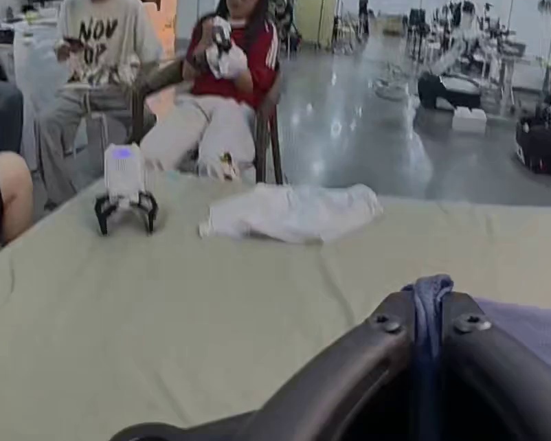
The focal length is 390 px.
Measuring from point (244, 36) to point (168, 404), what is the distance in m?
1.380

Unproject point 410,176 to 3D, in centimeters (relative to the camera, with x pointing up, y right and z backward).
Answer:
(28.9, 89.9, -250.0)

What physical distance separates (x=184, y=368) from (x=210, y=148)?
0.848 metres

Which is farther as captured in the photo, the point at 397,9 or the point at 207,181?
the point at 397,9

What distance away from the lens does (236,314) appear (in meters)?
0.723

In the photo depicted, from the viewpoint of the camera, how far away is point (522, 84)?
14.705 feet

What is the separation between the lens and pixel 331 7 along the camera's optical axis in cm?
641.3

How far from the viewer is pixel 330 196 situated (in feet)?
3.574

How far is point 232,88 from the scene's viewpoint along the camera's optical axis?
4.935ft

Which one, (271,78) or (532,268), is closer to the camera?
(532,268)

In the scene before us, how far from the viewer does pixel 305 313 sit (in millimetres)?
718

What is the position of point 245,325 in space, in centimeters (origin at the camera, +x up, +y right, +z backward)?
(-18.4, -6.1, -69.9)

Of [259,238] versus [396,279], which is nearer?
[396,279]

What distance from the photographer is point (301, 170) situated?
2.625 metres

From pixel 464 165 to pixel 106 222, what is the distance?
243.4 centimetres

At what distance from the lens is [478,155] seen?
2.708m

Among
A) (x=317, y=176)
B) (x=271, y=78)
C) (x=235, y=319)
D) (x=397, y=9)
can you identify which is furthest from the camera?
(x=397, y=9)

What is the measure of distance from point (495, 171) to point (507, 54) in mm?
1924

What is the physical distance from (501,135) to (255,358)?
3.345 metres

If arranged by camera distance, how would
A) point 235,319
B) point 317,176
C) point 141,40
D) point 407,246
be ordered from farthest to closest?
1. point 317,176
2. point 141,40
3. point 407,246
4. point 235,319

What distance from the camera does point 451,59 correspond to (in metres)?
3.623

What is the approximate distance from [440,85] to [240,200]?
339.9 cm

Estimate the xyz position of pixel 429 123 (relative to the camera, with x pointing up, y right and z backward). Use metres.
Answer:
(0.910, 1.451, -3.421)
